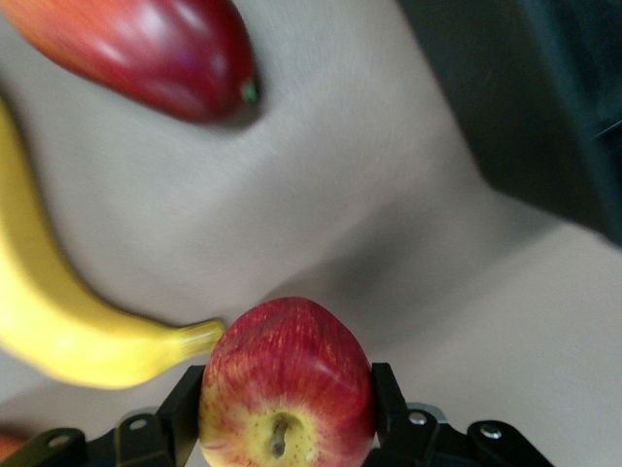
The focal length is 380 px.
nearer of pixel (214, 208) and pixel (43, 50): pixel (43, 50)
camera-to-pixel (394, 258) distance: 0.219 m
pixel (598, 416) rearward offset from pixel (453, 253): 0.033 m
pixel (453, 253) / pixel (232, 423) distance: 0.152 m
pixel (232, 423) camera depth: 0.132 m
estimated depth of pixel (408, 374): 0.237 m
